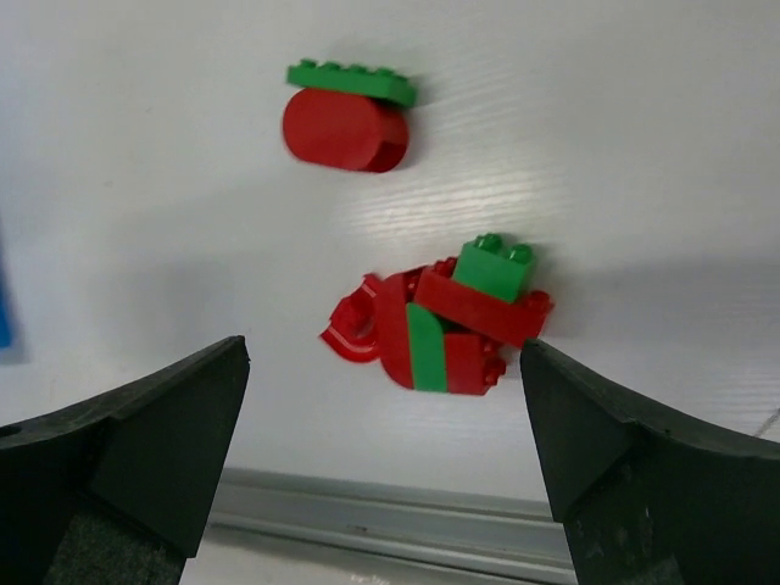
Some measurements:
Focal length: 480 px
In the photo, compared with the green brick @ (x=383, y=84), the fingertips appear lower.
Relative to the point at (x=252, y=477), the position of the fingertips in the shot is higher.
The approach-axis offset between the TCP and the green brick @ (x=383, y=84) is 14.3 centimetres.
